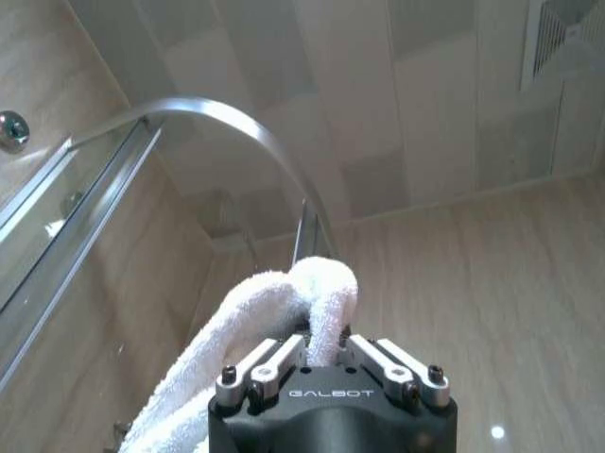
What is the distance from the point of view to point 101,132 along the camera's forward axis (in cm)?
107.6

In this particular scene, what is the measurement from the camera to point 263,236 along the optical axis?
68.28 inches

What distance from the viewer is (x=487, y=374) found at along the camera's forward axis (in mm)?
1025

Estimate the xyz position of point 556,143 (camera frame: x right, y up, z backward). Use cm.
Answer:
(105.1, 26.7, -127.1)

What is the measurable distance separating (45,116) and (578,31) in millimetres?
1879

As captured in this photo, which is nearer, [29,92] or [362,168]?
[29,92]

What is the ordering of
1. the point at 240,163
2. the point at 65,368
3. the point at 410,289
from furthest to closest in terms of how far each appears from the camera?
the point at 240,163, the point at 410,289, the point at 65,368

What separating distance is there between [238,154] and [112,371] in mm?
857

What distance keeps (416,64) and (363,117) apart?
253mm

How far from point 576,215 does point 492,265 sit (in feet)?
1.22

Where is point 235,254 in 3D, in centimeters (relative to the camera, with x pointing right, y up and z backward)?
(-40.2, -10.9, -179.6)

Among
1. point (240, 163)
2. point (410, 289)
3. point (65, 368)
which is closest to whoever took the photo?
point (65, 368)

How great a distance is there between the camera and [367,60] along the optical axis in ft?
3.92

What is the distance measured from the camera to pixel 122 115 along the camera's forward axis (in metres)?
1.04

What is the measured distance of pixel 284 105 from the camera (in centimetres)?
132.5

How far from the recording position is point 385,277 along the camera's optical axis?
136.7 cm

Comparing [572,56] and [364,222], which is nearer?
[572,56]

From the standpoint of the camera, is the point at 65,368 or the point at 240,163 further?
the point at 240,163

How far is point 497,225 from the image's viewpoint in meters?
1.32

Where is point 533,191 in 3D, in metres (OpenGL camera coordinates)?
(1.022, 0.128, -1.358)

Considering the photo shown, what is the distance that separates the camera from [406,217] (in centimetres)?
151.7

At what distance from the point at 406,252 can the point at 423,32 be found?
2.242 feet

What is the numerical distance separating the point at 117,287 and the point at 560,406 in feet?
5.20
